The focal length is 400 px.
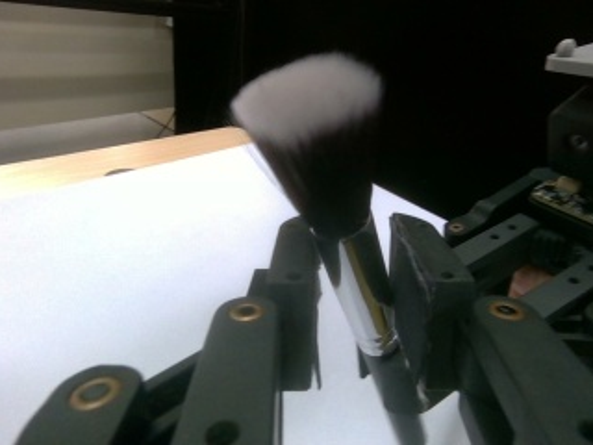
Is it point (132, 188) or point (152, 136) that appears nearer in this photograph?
point (132, 188)

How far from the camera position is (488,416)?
6.3cm

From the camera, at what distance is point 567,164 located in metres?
0.157

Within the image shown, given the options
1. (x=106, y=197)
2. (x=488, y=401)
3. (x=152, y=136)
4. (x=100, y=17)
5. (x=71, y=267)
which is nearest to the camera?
(x=488, y=401)

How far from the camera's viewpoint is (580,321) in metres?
0.118

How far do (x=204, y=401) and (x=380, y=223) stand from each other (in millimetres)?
429

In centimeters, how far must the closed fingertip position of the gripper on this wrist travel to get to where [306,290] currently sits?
4.0

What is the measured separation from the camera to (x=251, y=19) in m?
1.334

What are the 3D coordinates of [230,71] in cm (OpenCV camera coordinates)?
(-23.0, -53.1, 142.1)

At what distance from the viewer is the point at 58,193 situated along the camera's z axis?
39.3cm

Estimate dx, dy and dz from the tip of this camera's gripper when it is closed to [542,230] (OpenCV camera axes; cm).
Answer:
(8.6, -0.4, 4.7)

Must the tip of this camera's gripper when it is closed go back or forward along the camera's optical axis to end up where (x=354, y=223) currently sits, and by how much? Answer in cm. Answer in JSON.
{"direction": "back", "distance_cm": 2.6}

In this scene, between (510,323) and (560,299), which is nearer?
(510,323)

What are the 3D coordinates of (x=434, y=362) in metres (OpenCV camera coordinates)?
(0.027, 0.027, 0.077)

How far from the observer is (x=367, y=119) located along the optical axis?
0.074 m

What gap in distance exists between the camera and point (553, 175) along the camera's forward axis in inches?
6.85

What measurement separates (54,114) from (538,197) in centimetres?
163.3

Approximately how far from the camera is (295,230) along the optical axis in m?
0.095

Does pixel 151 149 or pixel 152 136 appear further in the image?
pixel 152 136

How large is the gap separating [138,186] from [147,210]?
48 millimetres

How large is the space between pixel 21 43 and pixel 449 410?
1.538 metres

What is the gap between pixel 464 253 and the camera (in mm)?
151

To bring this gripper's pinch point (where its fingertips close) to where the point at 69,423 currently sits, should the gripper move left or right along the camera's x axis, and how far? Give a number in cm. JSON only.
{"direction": "left", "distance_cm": 4.3}

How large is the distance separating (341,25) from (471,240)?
1.084 meters

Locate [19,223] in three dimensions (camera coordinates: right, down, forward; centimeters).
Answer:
(-23.2, 0.1, 34.7)

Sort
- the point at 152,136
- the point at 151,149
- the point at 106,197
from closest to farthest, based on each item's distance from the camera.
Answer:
the point at 106,197, the point at 151,149, the point at 152,136

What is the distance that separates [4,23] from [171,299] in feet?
4.429
